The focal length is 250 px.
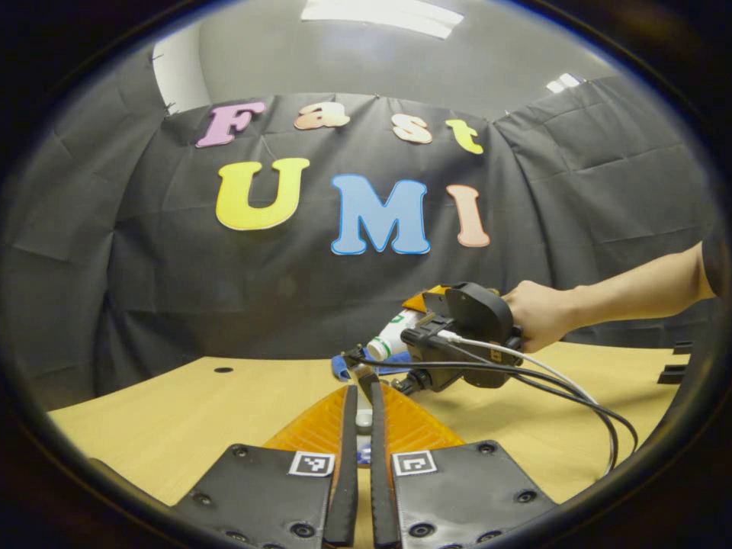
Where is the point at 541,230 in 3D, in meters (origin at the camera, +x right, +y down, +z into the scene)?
(0.784, -0.228, 0.874)

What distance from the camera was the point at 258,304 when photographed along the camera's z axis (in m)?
0.757

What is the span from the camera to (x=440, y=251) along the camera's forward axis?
0.902 metres

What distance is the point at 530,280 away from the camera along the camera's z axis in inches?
34.63

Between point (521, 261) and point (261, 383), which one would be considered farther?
point (521, 261)

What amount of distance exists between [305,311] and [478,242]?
74.4cm

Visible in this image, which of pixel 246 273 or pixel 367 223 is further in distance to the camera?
pixel 367 223

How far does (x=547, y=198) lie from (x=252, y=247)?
4.035ft

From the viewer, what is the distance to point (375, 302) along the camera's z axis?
0.837m

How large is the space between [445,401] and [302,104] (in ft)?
4.542

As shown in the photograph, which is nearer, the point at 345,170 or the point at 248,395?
the point at 248,395

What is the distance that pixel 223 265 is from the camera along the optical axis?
737 mm

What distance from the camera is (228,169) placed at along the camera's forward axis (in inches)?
29.99

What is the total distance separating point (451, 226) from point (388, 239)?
0.278 m

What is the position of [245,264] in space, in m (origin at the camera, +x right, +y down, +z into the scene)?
(-0.405, -0.038, 0.755)

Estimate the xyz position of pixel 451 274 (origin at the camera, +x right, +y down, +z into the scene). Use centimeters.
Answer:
(32.2, 0.1, 89.4)

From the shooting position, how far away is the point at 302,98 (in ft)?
2.908

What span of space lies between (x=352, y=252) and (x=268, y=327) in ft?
1.335

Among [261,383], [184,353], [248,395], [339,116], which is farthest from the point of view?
[339,116]

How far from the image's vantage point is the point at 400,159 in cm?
91.8

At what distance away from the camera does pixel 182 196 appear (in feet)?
2.330

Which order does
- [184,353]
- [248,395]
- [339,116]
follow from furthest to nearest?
[339,116]
[184,353]
[248,395]

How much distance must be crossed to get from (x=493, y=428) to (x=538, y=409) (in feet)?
0.331
